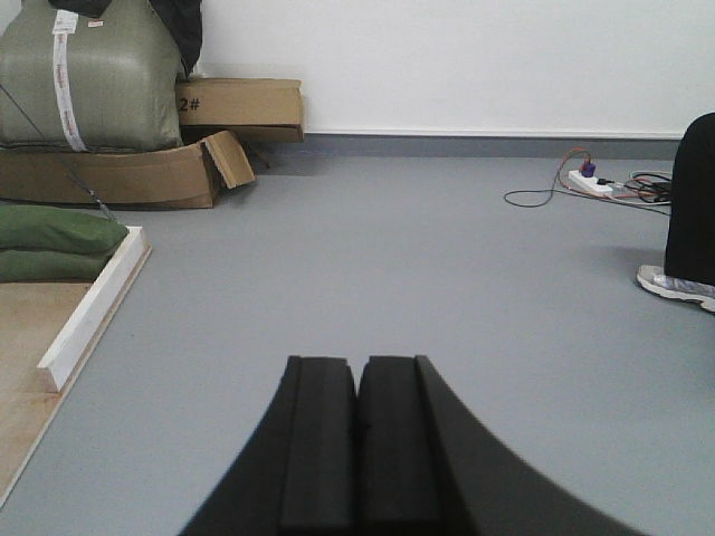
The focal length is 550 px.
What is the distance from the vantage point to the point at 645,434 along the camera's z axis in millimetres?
1247

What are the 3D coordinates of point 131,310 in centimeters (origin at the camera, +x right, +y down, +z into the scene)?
(-64.7, 18.0, 159.3)

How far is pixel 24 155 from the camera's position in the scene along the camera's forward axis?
1.975m

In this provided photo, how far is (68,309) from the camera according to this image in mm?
1563

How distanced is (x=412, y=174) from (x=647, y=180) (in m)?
1.022

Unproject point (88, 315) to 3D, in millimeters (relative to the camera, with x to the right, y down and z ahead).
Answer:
(-700, 176, 1453)

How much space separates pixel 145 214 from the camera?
209.5 centimetres

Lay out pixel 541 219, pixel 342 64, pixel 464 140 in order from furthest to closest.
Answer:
pixel 464 140 → pixel 342 64 → pixel 541 219

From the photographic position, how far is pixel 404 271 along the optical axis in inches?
70.64

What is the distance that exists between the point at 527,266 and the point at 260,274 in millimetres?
876

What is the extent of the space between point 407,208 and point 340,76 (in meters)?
0.703

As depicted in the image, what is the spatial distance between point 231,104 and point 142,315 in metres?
1.002

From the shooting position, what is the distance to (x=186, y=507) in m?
1.075

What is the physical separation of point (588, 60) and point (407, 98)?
780 millimetres

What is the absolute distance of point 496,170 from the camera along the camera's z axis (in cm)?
250.6

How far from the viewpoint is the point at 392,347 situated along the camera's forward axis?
147.9 cm

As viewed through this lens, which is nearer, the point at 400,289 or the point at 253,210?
the point at 400,289

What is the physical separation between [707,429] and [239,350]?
44.63 inches

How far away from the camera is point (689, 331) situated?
1562 mm

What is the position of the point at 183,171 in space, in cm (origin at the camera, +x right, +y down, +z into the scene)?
(-63.2, -28.2, 202.8)

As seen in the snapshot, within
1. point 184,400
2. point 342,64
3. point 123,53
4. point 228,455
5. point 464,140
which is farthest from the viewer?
point 464,140

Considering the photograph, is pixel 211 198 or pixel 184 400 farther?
pixel 211 198
